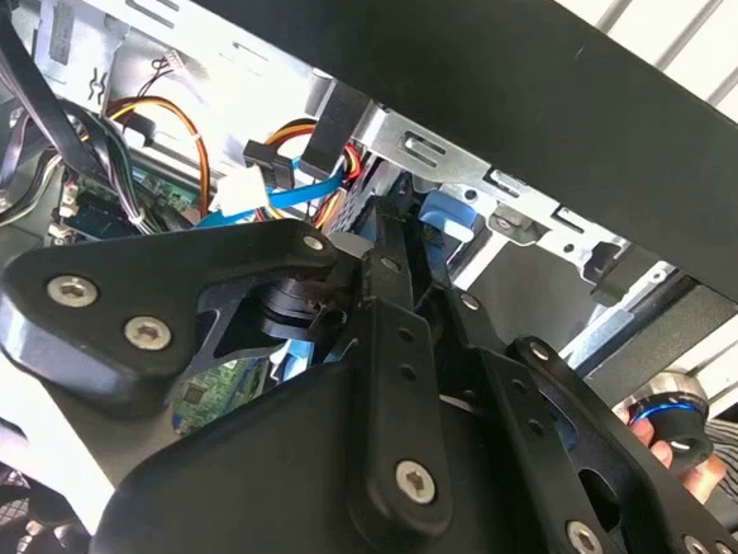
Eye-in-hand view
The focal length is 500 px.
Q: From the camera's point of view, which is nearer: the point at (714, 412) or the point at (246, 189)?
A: The point at (246, 189) is nearer the lens.
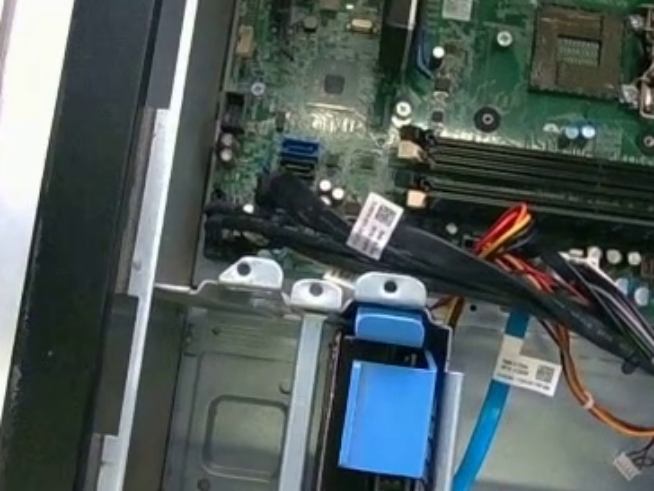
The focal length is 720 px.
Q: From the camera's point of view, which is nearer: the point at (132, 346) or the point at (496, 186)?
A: The point at (132, 346) is nearer the lens.
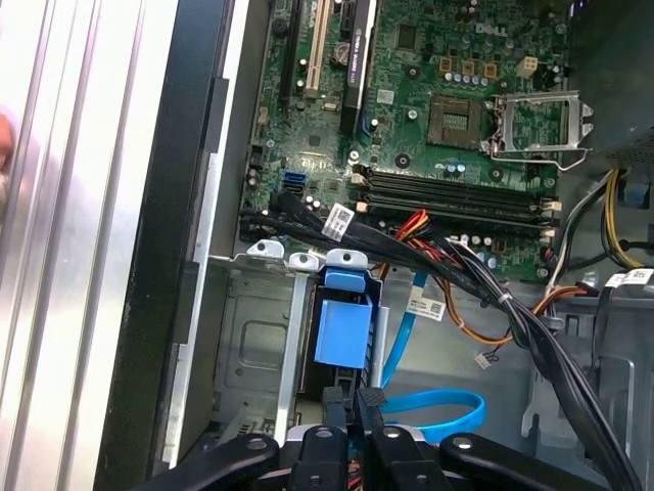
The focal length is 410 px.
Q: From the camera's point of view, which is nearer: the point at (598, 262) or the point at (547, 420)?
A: The point at (547, 420) is nearer the lens.
